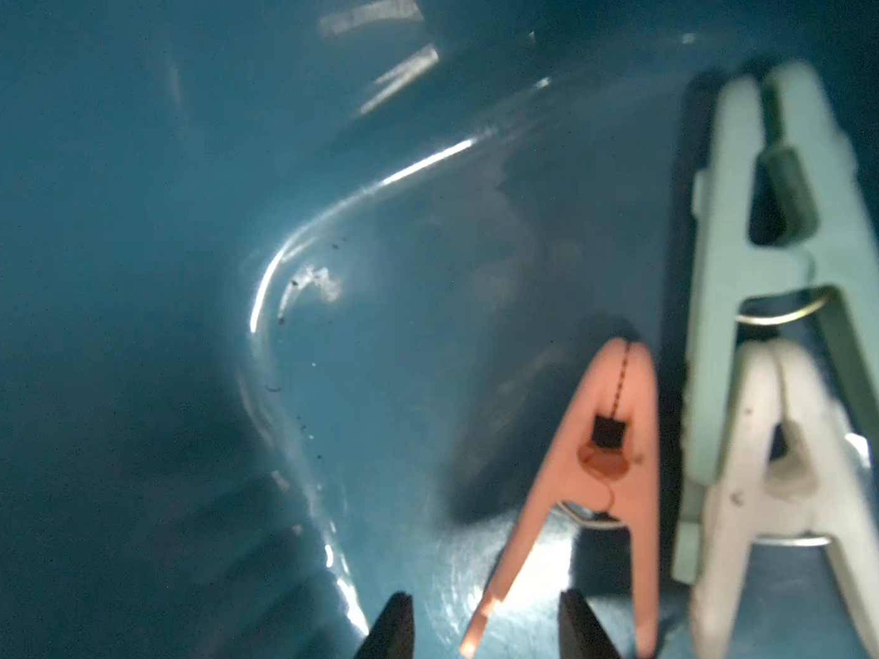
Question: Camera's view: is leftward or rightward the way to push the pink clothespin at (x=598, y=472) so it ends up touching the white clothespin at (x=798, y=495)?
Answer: Rightward.

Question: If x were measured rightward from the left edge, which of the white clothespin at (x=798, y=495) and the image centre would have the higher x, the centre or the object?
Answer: The object.

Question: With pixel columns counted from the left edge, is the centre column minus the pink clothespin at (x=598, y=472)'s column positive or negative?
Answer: Negative.

